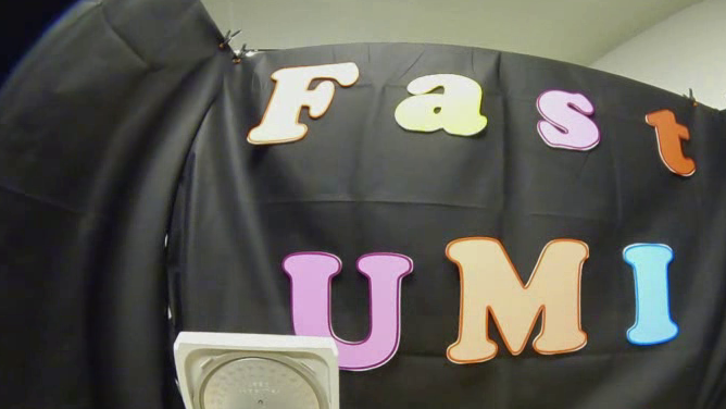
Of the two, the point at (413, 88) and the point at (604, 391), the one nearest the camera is the point at (604, 391).
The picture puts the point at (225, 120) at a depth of 977 mm.
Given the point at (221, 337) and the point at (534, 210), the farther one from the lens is the point at (534, 210).
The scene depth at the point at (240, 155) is 928 mm.
